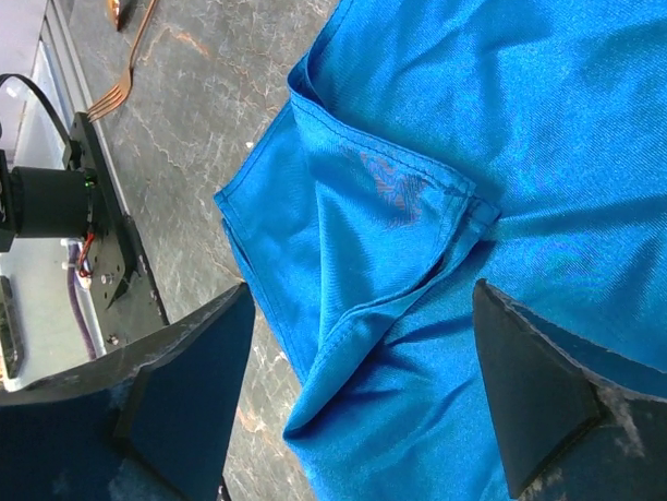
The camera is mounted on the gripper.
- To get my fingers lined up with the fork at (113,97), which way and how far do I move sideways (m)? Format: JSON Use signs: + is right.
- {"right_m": -0.224}
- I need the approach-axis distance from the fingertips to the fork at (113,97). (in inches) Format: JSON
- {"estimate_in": 11.0}
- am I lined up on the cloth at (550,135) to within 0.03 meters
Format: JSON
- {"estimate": false}
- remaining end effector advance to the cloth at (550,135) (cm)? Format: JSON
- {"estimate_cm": 4.4}
